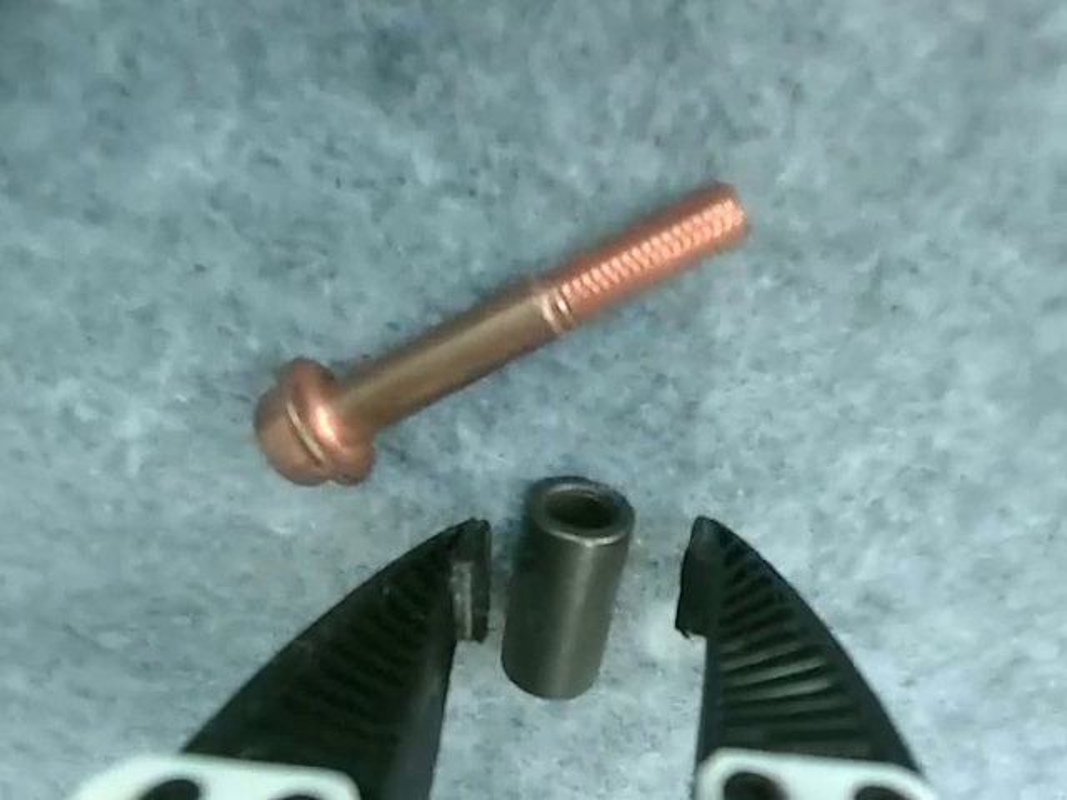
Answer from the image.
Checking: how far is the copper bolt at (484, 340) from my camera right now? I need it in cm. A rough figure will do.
10 cm.
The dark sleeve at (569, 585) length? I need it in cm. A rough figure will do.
4 cm.
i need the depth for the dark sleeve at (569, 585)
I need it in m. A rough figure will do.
0.11 m.
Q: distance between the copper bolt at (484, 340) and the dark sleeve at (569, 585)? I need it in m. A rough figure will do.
0.04 m.
